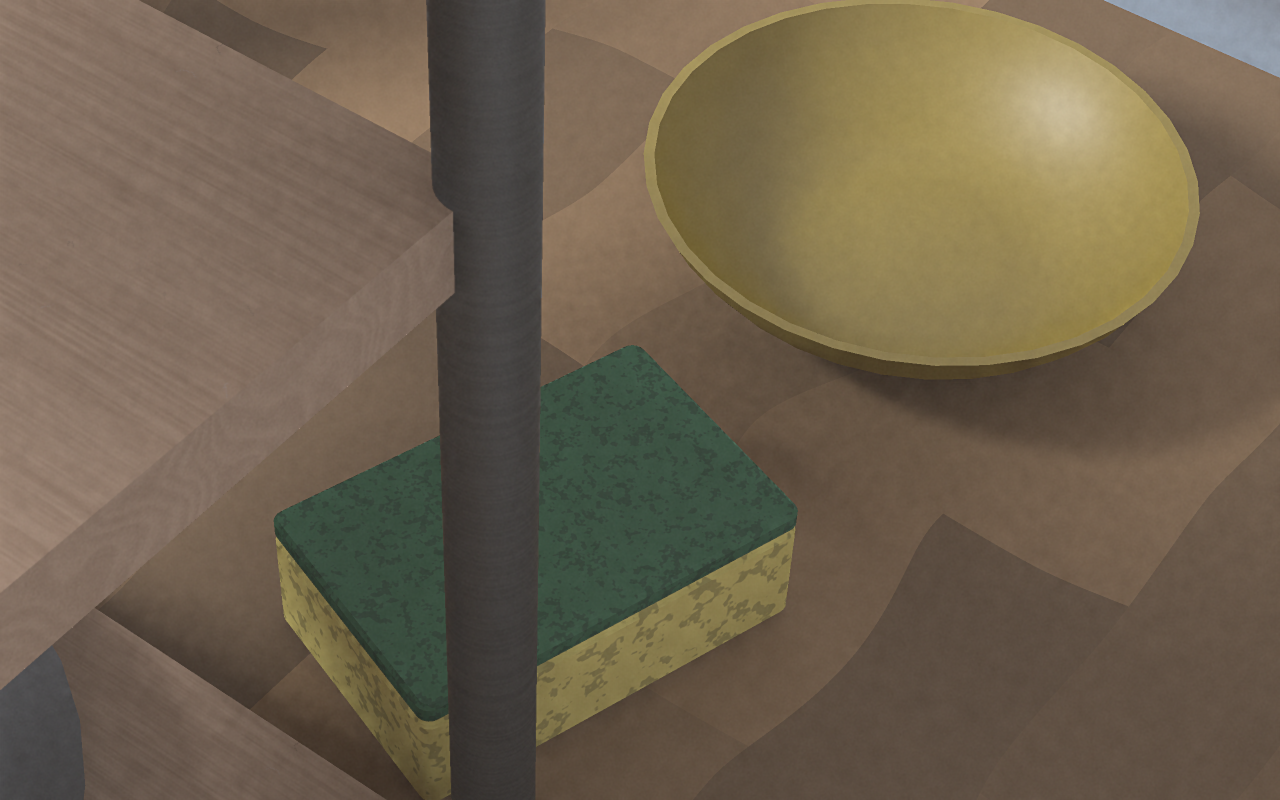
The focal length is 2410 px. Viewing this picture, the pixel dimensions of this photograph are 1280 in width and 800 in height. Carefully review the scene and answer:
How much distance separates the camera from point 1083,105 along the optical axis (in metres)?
0.714

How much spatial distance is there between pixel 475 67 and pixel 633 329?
321mm

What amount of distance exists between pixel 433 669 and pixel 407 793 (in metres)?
0.040

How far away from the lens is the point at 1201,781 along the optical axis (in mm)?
579

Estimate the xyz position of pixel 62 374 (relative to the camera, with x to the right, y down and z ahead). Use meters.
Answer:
(-0.085, -0.004, 0.354)

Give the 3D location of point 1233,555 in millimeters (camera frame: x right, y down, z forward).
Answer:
(155, 41, 629)

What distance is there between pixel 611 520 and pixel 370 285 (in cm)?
21.5

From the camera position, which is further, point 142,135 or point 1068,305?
point 1068,305

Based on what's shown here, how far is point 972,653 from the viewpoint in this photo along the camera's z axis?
60.3cm

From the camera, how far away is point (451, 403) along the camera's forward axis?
41.6 cm

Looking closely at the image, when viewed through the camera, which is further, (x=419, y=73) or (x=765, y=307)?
(x=419, y=73)

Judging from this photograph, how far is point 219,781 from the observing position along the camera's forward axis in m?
0.547

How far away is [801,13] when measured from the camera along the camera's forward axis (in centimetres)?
72.1

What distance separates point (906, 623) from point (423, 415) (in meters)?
0.143

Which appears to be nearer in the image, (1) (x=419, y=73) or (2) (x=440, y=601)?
(2) (x=440, y=601)

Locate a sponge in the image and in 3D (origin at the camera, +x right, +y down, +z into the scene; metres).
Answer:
(612, 561), at (-0.006, 0.038, 0.569)

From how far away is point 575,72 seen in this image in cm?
75.5

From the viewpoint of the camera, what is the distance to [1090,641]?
1.993ft
